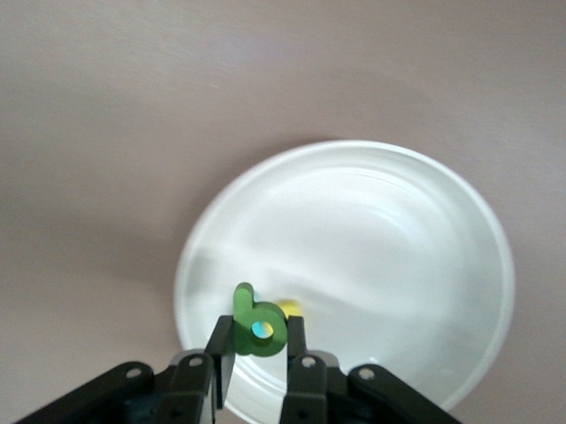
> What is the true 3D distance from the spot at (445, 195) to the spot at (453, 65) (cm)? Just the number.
7.6
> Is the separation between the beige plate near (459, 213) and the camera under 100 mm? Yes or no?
no
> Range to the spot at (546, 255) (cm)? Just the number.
22.6
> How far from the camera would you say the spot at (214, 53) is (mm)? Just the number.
194
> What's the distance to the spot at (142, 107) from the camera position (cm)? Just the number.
20.0
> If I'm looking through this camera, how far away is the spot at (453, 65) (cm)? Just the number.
19.8
